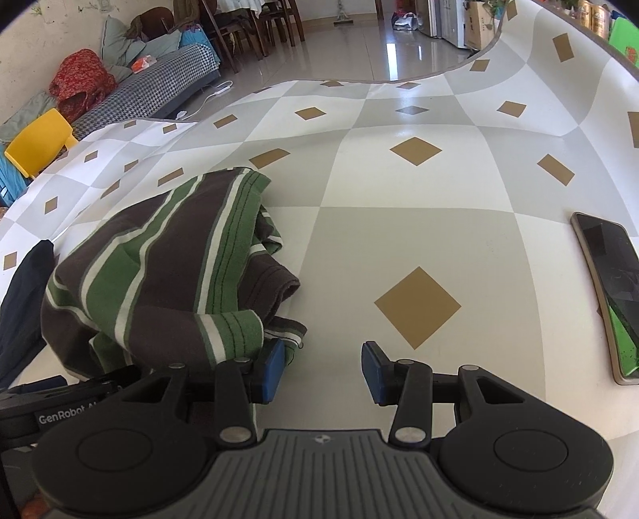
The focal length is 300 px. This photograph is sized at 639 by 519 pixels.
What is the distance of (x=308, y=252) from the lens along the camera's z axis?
0.24 m

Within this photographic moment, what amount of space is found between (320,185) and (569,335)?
25.5 centimetres

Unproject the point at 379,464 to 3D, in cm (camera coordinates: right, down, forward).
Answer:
(1.1, 3.6, 4.8)

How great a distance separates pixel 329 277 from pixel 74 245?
0.41 m

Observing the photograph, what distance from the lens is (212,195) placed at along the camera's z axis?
0.20 metres

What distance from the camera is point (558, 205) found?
0.707ft

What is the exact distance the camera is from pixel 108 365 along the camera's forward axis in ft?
0.50

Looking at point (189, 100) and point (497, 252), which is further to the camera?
point (189, 100)

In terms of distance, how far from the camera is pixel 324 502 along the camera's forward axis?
40 millimetres

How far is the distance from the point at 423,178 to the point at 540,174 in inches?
5.60

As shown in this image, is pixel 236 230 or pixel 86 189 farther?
pixel 86 189

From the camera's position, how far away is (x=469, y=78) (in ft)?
1.48

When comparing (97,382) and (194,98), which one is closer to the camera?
(97,382)

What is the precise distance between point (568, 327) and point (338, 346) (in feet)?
0.54

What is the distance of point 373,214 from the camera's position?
0.811 feet

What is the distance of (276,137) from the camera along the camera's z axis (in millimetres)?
419

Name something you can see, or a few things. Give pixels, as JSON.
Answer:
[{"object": "phone", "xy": [611, 295]}]

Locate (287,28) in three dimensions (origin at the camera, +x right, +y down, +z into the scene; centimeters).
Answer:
(-33.3, -242.5, 212.9)
